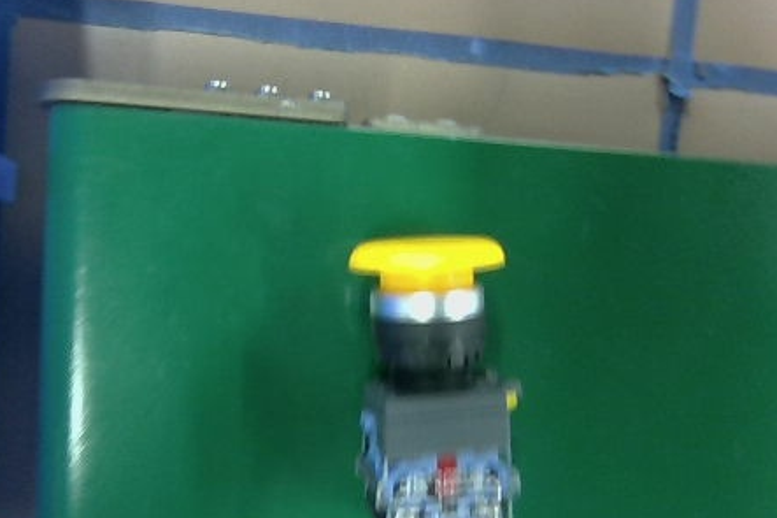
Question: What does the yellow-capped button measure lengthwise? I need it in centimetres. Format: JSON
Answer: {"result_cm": 4.4}

